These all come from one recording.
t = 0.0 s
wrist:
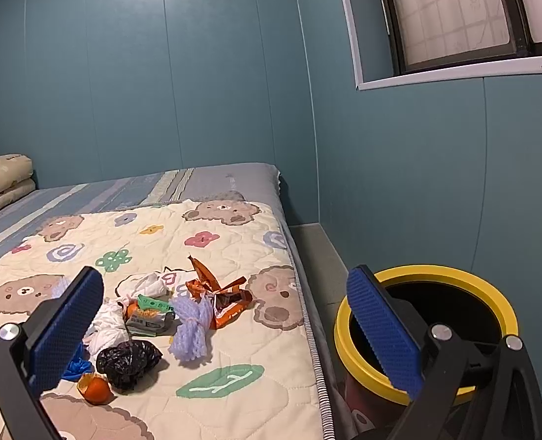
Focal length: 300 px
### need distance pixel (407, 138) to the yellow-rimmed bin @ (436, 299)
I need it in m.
Roughly 0.469 meters.

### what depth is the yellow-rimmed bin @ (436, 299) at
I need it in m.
Roughly 0.454 meters.

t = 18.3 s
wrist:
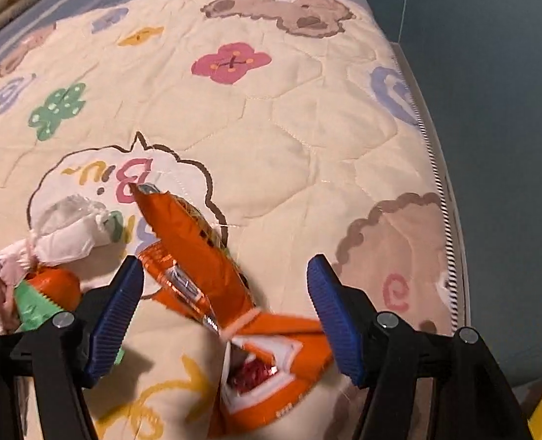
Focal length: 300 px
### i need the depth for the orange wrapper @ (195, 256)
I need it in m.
Roughly 0.130 meters.

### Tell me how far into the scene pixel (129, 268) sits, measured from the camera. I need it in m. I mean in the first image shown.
Roughly 0.627 meters.

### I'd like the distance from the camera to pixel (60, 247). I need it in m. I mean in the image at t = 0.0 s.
Roughly 0.725 meters.

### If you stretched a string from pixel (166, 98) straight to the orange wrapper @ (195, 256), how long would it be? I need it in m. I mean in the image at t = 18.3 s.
Roughly 0.212 meters.

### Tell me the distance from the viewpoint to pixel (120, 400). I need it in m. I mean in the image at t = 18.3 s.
Roughly 0.139 meters.

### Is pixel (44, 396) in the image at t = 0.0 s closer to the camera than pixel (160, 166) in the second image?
No.

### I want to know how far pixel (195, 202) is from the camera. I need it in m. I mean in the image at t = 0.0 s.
Roughly 0.970 meters.

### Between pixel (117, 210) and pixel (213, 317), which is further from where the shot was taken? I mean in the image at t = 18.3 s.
Pixel (117, 210).

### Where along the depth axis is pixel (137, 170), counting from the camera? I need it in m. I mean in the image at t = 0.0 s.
Roughly 1.865 meters.

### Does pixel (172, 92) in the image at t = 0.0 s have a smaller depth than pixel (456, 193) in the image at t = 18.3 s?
No.

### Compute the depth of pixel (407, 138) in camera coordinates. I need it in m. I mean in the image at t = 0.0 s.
Roughly 0.750 meters.

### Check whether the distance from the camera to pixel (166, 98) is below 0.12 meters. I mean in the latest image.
No.

